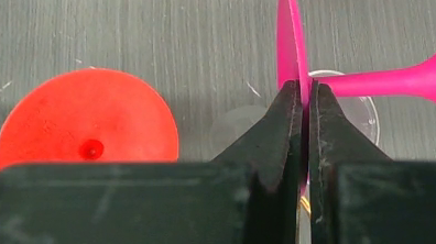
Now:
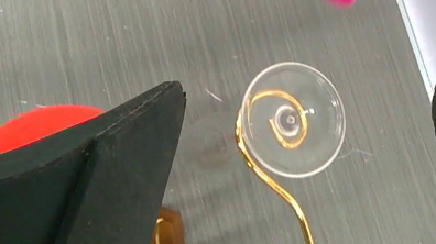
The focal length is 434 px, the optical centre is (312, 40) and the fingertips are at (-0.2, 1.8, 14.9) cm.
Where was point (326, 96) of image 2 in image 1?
[363, 112]
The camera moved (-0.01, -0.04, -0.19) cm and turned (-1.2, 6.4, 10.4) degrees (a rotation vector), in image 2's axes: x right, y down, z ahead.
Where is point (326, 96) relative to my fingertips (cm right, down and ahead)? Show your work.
Match in image 1: (363, 112)
Lens distortion: small
Corrected for the turn = (363, 112) rotated by (1.2, -6.4, -10.4) degrees = (326, 96)
Shift in x = 326 − 326 = 0 px, too small to triangulate
Depth by eye ≈ 28.0 cm
Right of the camera = (x − centre x) × depth / focal length = (326 − 312) × 28.0 / 434 = 0.9 cm
Down from the camera = (y − centre y) × depth / focal length = (96 − 40) × 28.0 / 434 = 3.6 cm
Offset = (right, down, depth) − fingertips = (0.9, 3.6, 28.0) − (-0.2, 1.8, 14.9) = (1.1, 1.8, 13.1) cm
If I closed now, would that point be between the fingertips? no
